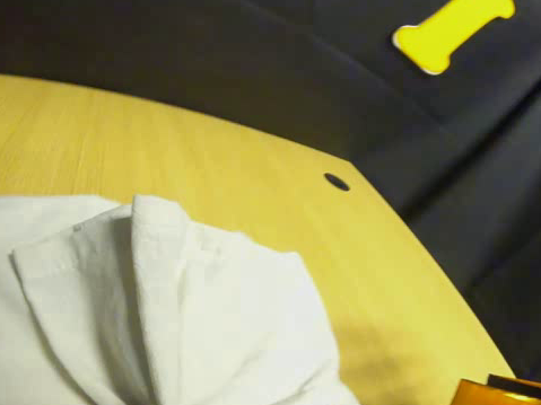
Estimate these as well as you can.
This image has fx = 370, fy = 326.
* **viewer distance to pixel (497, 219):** 820mm
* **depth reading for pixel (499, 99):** 680mm
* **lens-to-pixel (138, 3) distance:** 400mm
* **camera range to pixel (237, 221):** 395mm
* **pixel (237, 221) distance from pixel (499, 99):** 699mm
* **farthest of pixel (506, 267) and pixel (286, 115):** pixel (506, 267)
